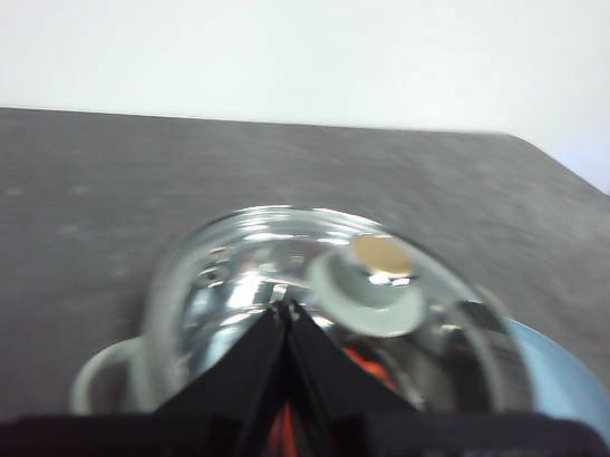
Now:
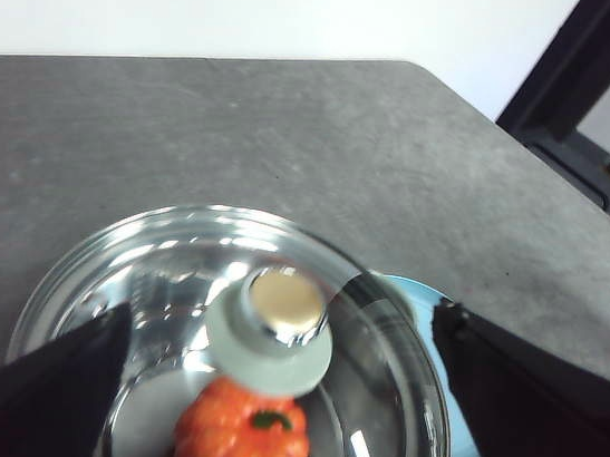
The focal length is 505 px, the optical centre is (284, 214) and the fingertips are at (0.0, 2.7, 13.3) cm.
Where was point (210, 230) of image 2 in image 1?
[314, 229]
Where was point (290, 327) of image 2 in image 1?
[384, 273]
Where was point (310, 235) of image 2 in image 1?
[404, 240]
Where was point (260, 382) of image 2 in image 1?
[355, 320]
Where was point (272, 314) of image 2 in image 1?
[369, 264]
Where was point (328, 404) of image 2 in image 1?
[404, 382]
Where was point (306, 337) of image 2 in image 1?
[397, 281]
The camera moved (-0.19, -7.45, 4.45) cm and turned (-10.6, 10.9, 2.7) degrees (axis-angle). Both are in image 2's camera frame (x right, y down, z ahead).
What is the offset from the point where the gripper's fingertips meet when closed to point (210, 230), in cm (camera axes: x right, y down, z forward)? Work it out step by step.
Same point in image 1: (314, 229)
Lens distortion: small
Without the rotation = (314, 229) rotated by (10.6, -10.9, -2.7) degrees = (215, 135)
Disparity in y = 135 - 230 = -95 px
Pixels from centre = 135 - 214 = -79 px
Depth = (focal length * move down - pixels from centre * move ahead) / disparity = (505 * (-7.45) - (-79) * 4.45) / (-95) = (-3762.25 - (-351.55)) / (-95) = -3410.7 / (-95) = 35.9 cm
Right of the camera = (x - centre x) * depth / focal length = (210 - 284) * 35.9 / 505 = -5.3 cm
Down from the camera = (y - centre y) * depth / focal length = (230 - 214) * 35.9 / 505 = 1.1 cm
Offset = (right, down, depth) - fingertips = (-5.3, 1.1, 35.9) - (0.0, 2.7, 13.3) = (-5.3, -1.6, 22.6) cm
Would the fingertips close on that exact spot? no
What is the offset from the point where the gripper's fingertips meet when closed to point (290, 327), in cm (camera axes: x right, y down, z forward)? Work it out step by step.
Same point in image 1: (384, 273)
Lens distortion: small
Without the rotation = (384, 273) rotated by (10.6, -10.9, -2.7) degrees = (287, 176)
Disparity in y = 176 - 327 = -151 px
Pixels from centre = 176 - 214 = -38 px
Depth = (focal length * move down - pixels from centre * move ahead) / disparity = (505 * (-7.45) - (-38) * 4.45) / (-151) = (-3762.25 - (-169.1)) / (-151) = -3593.15 / (-151) = 23.8 cm
Right of the camera = (x - centre x) * depth / focal length = (290 - 284) * 23.8 / 505 = 0.3 cm
Down from the camera = (y - centre y) * depth / focal length = (327 - 214) * 23.8 / 505 = 5.3 cm
Offset = (right, down, depth) - fingertips = (0.3, 5.3, 23.8) - (0.0, 2.7, 13.3) = (0.3, 2.6, 10.5) cm
Would the fingertips close on that exact spot? no
